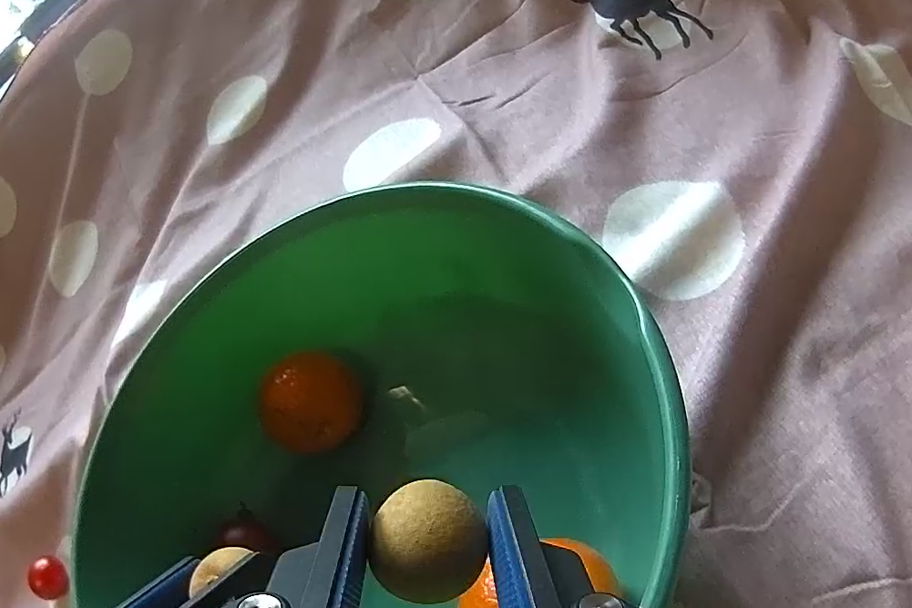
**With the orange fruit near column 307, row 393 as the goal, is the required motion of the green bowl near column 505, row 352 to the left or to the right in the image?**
left

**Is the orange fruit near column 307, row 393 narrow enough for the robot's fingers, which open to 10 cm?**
yes

